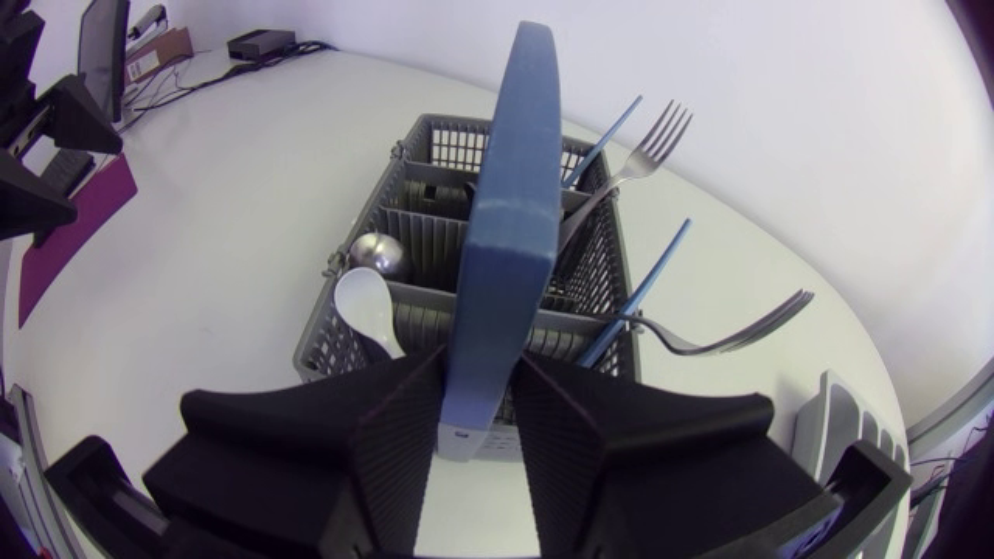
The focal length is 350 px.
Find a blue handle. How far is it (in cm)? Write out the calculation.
Location: (510, 185)
Edges: (464, 235), (557, 255)
Size in pixels = √((557 - 464)² + (255 - 235)²) = 95 px
Actual size ≈ 1.7 cm
Depth = focal length · actual size / size in pixels = 350 · 1.7 / 95 = 6.3 cm
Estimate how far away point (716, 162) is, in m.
0.446
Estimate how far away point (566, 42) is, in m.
0.464
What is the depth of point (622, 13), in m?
0.385
